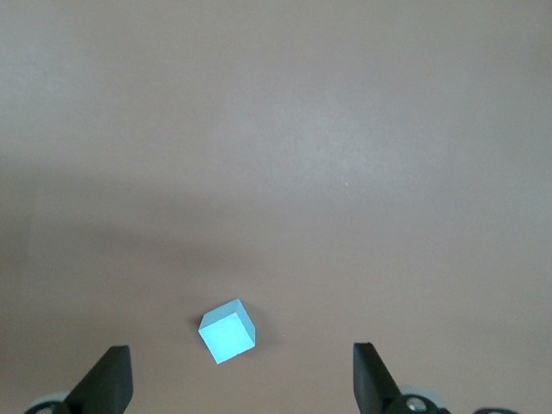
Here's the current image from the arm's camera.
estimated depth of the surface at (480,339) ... 61.8 cm
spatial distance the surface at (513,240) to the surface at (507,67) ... 26.5 cm
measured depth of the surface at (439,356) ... 61.9 cm
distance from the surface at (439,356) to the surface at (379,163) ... 33.4 cm
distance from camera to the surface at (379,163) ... 57.7 cm
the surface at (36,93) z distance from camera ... 54.0 cm
